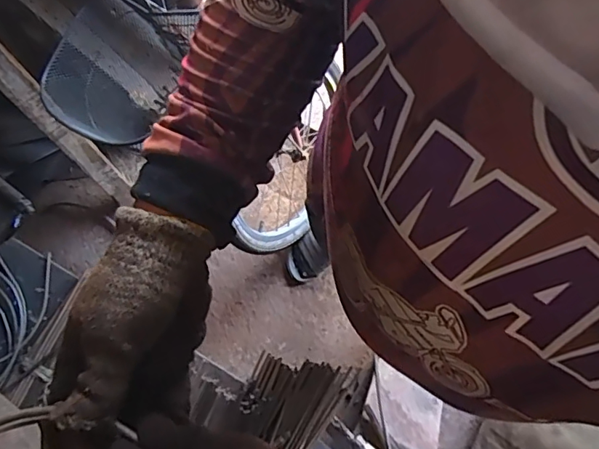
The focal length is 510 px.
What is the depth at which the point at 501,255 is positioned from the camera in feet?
0.822

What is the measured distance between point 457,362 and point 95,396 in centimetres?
20.8

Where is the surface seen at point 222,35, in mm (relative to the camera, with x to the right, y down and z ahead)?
(-52, -127, 322)

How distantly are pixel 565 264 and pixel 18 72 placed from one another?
994 millimetres

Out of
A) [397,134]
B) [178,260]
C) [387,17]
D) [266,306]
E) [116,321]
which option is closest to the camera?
[387,17]

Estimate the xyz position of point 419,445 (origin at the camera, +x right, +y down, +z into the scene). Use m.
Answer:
(0.221, 0.411, 1.049)

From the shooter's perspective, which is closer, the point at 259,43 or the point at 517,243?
the point at 517,243

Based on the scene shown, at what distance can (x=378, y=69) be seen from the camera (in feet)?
0.808

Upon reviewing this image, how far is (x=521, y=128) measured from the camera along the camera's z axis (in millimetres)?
204

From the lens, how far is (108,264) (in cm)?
30.8

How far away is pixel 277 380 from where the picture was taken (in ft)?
2.789

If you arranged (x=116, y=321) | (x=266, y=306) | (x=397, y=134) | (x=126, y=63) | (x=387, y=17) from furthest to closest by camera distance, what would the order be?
1. (x=266, y=306)
2. (x=126, y=63)
3. (x=116, y=321)
4. (x=397, y=134)
5. (x=387, y=17)

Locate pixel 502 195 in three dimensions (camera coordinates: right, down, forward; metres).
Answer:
(0.086, -0.014, 0.229)

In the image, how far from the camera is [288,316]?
130.2cm

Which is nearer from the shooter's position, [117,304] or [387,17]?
[387,17]

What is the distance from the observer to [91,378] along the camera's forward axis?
28.9 cm

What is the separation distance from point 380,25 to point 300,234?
1.020 meters

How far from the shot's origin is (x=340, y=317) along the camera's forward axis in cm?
131.7

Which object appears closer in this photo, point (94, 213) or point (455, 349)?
point (455, 349)

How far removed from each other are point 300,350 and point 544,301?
107.8 centimetres

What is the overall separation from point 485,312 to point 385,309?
0.234 ft

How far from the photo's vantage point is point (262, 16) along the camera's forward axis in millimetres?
322

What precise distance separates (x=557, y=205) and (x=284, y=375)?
694mm
